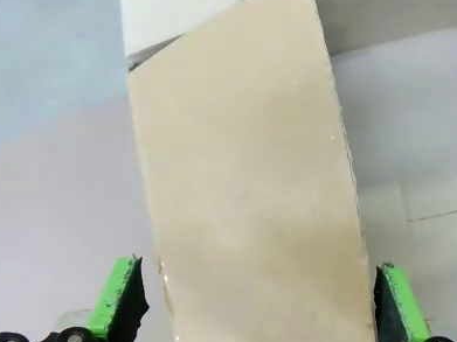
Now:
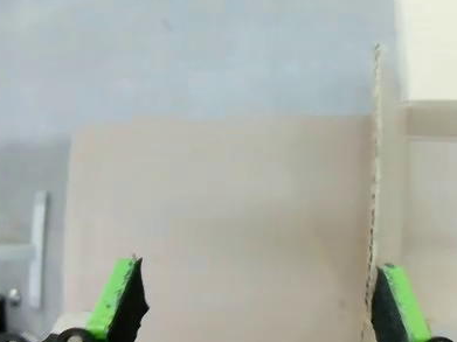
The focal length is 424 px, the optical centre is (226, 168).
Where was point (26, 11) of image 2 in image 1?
out of view
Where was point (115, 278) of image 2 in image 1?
on the gripper
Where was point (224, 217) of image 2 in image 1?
[69, 225]
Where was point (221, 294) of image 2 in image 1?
[88, 304]
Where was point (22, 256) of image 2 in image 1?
hidden
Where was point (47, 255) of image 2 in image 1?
hidden
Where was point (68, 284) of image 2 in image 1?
out of view
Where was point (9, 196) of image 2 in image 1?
out of view
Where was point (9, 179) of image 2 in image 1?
out of view
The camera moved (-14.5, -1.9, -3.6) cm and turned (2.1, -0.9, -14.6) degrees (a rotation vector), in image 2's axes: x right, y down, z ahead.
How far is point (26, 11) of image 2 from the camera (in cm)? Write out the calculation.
Same point in image 1: out of view, so can't triangulate
Depth by eye ≈ 178.6 cm
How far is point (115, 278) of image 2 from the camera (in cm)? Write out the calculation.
Same point in image 1: it moves with the camera, so can't triangulate
Depth by eye ≈ 12.6 cm
